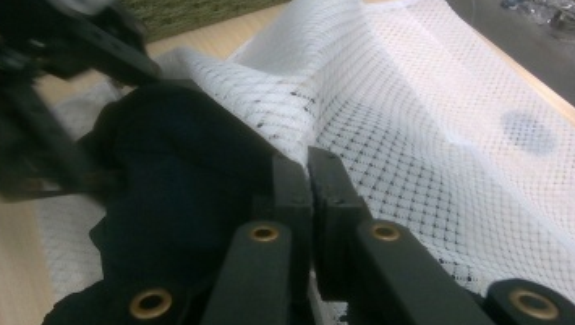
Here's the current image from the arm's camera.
**Which object lies further away from the lens, pixel (433, 126) or pixel (65, 164)? Tell me briefly.**
Given pixel (433, 126) and pixel (65, 164), the farther one from the lens is pixel (433, 126).

**Report the point-to-point distance between pixel (451, 125) and pixel (481, 120). Tell me briefly.**
Taking depth into account, pixel (451, 125) and pixel (481, 120) are 3.5 centimeters apart.

**So how far is pixel (83, 233) from pixel (379, 264)? Tell me briefly.**
Going straight from pixel (83, 233) to pixel (379, 264) covers 19.9 centimeters.

**Between pixel (472, 122) and pixel (83, 233), which is at greater depth? Tell me briefly.**
Ranking pixel (472, 122) and pixel (83, 233) by depth, the farther comes out as pixel (472, 122).

**Which is nearer to us in this shot, pixel (379, 264) or pixel (481, 120)? Tell me briefly.**
Of the two, pixel (379, 264) and pixel (481, 120), the one nearest the camera is pixel (379, 264).

